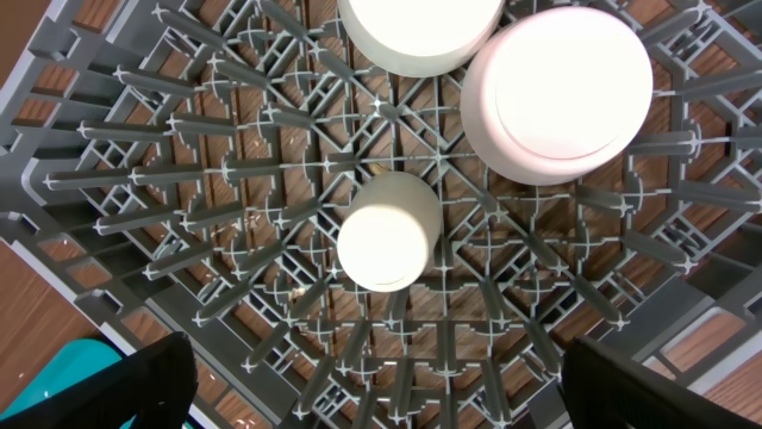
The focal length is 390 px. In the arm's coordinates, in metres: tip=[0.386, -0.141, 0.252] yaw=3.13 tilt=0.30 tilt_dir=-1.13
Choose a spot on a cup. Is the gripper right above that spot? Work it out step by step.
Cup: pixel (556, 91)
Going straight down, the gripper lands at: (410, 234)
Offset right in the image ≈ 0.083 m
Offset up in the image ≈ 0.086 m
Image right, in the arm's axes = (cos(yaw), sin(yaw)) = (cos(3.13), sin(3.13)) = (-1.000, 0.012)
Image up, in the arm's axes = (-sin(yaw), cos(yaw)) = (-0.012, -1.000)
Move = offset right · image right + offset up · image up = 0.083 · (-1.000, 0.012) + 0.086 · (-0.012, -1.000) = (-0.084, -0.085) m
Target = tip + move = (0.386, -0.141) + (-0.084, -0.085) = (0.302, -0.226) m
Length of the move = √((-0.084)² + (-0.085)²) = 0.120 m
Lined up (within 0.02 m)? 0.120 ≥ 0.02, so no
